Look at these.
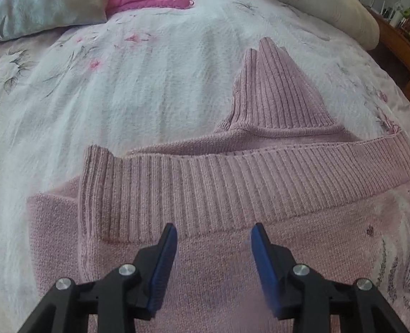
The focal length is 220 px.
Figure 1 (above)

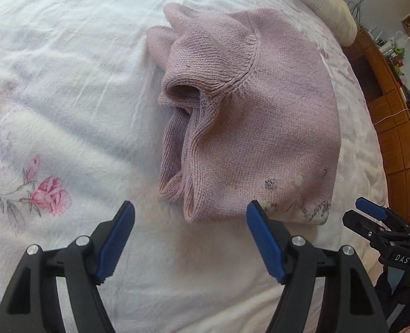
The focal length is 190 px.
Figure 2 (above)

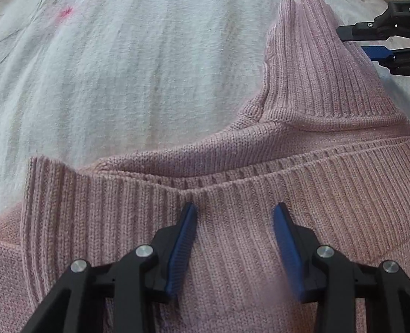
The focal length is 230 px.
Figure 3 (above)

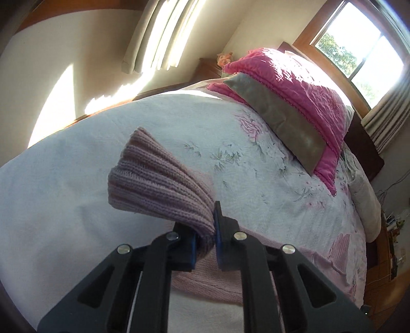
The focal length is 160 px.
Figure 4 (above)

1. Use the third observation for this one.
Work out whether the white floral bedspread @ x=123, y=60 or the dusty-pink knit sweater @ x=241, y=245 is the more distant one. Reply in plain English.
The white floral bedspread.
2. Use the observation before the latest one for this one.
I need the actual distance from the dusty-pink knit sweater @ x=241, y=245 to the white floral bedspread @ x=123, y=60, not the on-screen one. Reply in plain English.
Somewhere around 0.140 meters.
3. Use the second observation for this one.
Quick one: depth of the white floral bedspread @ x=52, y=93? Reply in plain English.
It's about 0.144 meters away.
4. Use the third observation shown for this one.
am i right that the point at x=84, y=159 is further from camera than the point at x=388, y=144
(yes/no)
No
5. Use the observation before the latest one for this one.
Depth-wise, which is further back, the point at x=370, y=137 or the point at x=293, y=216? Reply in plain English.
The more distant is the point at x=370, y=137.
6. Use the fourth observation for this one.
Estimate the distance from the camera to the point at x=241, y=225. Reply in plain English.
Somewhere near 0.266 meters.
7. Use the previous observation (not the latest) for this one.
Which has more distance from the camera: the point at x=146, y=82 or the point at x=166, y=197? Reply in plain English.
It would be the point at x=146, y=82.
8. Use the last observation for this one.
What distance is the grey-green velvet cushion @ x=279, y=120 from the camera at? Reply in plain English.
Around 0.507 meters.
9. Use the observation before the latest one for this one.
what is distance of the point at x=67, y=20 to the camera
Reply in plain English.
Maybe 0.142 meters.
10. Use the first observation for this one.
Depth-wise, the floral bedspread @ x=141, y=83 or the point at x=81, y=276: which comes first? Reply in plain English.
The nearer one is the point at x=81, y=276.
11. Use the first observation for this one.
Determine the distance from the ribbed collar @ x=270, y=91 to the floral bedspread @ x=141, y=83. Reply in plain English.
Straight line: 0.156 meters.
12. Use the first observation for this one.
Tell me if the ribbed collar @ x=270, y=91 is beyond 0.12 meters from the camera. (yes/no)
Yes
